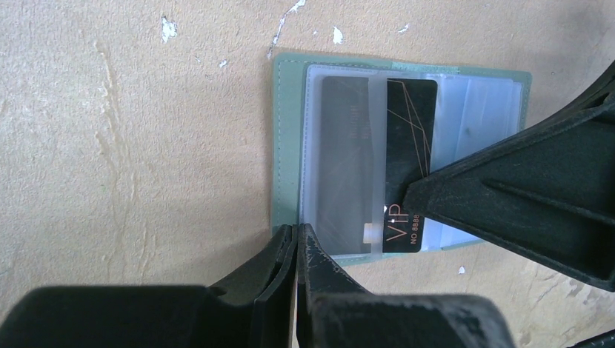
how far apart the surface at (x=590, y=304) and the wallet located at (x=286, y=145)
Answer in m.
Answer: 0.31 m
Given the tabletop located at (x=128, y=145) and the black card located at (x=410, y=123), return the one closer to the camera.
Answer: The tabletop is closer to the camera.
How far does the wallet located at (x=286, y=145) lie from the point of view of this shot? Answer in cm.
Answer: Estimated at 15 cm.
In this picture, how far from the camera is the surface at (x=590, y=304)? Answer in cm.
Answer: Depth: 27 cm.
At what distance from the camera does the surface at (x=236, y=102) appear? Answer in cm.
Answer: About 14 cm.
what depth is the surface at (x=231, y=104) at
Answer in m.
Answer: Around 0.13 m.
